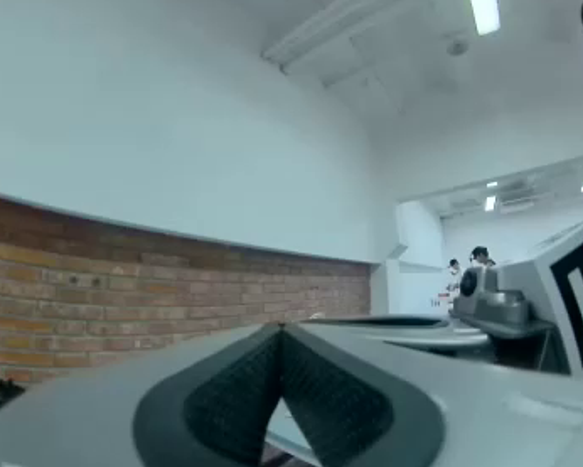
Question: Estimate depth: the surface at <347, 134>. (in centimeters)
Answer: 198.7 cm

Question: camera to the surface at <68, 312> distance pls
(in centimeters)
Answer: 66.0 cm

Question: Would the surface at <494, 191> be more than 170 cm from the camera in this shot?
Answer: yes

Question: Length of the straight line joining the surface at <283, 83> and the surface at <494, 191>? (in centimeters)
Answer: 345.0 cm

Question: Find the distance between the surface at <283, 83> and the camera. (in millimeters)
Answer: 1381 mm

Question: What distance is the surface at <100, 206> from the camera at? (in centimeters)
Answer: 65.4 cm

